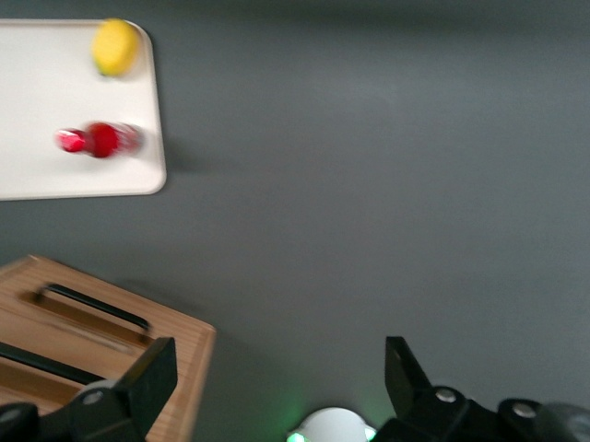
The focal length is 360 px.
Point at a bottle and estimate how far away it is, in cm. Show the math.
Position in the image: (101, 140)
Edges: (99, 122), (99, 157)
Size in pixels = 157 − 122 = 35 px
True size ≈ 4.5 cm
Depth = focal length × true size ÷ size in pixels = 360 × 4.5 ÷ 35 = 46.3 cm
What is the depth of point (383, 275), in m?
0.663
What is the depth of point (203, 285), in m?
0.630
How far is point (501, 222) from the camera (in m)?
0.664
